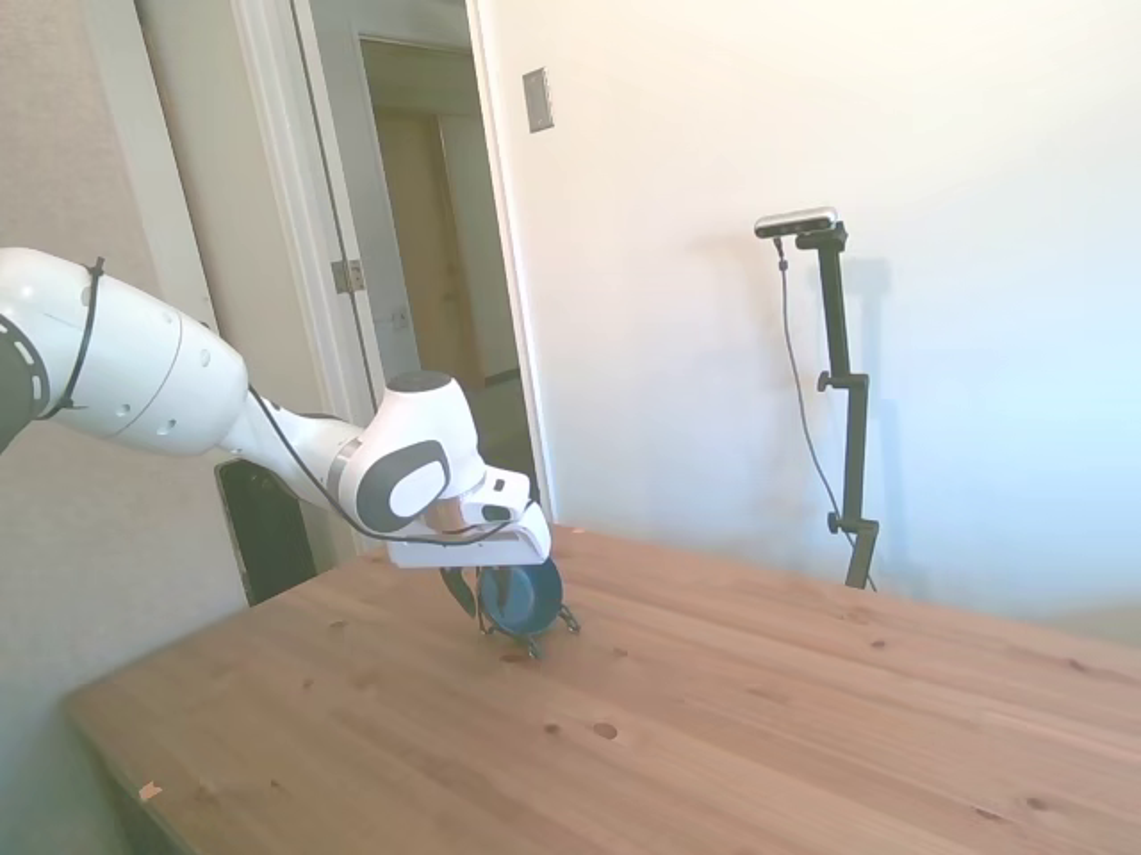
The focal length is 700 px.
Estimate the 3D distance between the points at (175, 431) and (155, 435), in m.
0.013
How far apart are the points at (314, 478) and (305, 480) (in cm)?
1.7
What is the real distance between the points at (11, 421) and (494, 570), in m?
0.555
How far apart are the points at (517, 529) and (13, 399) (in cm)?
51.2
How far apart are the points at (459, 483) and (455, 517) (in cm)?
4.2
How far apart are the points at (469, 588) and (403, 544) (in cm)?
11.3
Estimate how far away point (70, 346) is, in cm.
44.3
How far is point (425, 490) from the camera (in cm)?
70.7
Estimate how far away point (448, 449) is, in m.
0.741
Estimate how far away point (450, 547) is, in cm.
84.1
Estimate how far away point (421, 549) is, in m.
0.848
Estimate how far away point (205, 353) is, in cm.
51.7
